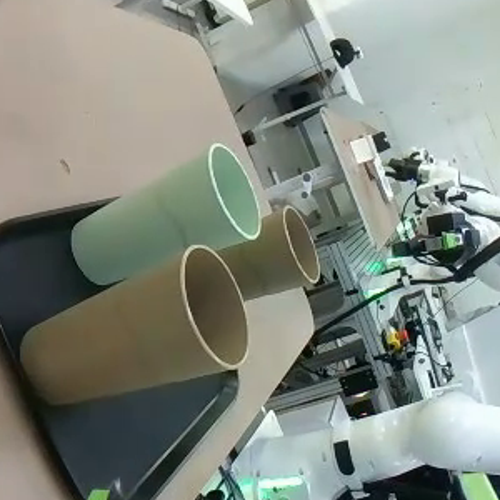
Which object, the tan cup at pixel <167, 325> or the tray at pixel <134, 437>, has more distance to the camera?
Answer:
the tray
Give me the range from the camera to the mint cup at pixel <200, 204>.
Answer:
46.5 centimetres
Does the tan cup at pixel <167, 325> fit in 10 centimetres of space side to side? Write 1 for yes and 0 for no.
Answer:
1
